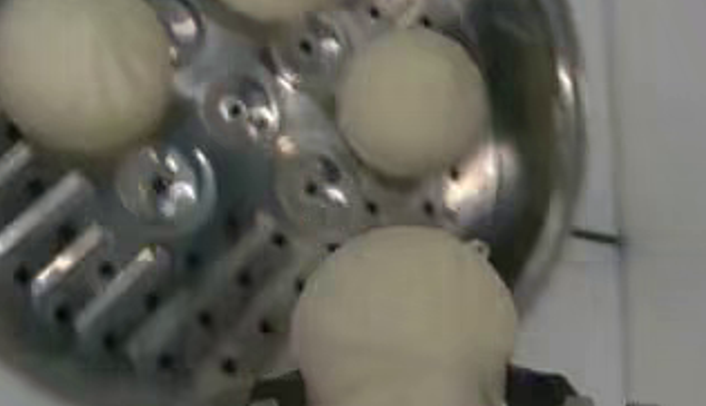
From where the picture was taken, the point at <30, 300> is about 30.6 cm away.
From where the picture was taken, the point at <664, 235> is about 53.8 cm away.
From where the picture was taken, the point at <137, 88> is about 30.7 cm away.
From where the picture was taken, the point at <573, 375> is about 54.6 cm away.
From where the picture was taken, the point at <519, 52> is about 34.7 cm away.
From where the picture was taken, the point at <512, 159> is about 34.9 cm away.
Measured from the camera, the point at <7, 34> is 29.8 cm away.
